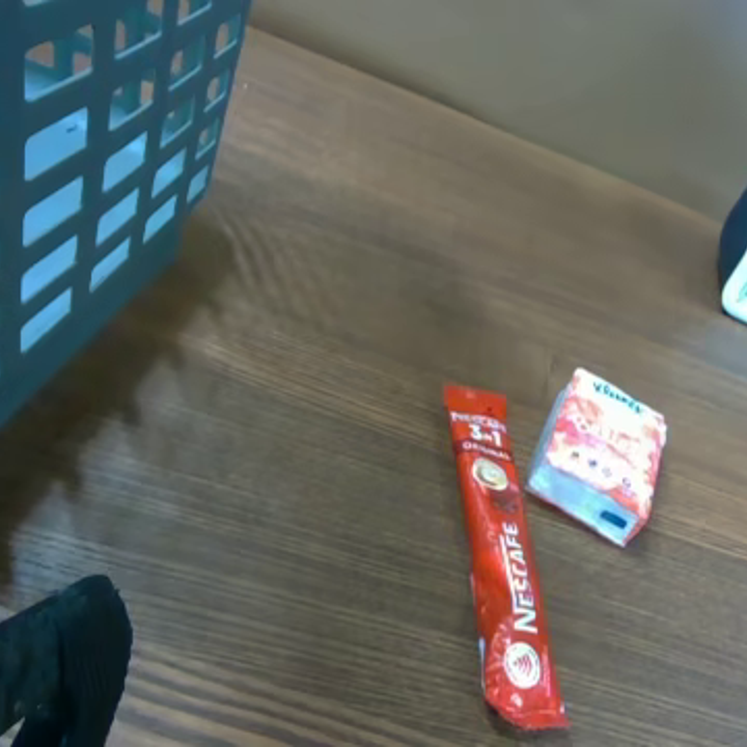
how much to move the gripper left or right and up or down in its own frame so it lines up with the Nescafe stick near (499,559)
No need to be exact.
0.01 metres right and 0.11 metres down
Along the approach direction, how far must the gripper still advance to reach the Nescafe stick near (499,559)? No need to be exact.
0.13 metres
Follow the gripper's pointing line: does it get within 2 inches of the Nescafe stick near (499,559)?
no
